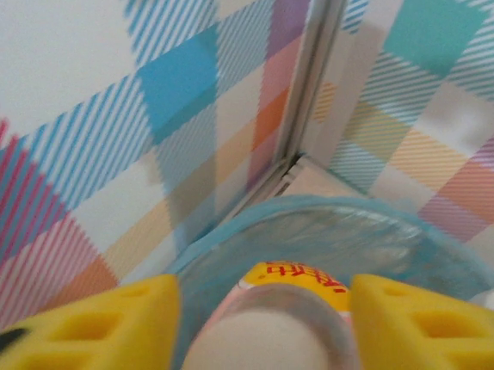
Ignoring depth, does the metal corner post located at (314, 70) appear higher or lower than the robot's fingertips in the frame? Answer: Higher
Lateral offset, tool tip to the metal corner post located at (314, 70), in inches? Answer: Right: 3.0 inches
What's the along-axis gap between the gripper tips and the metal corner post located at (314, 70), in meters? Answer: 0.433 meters
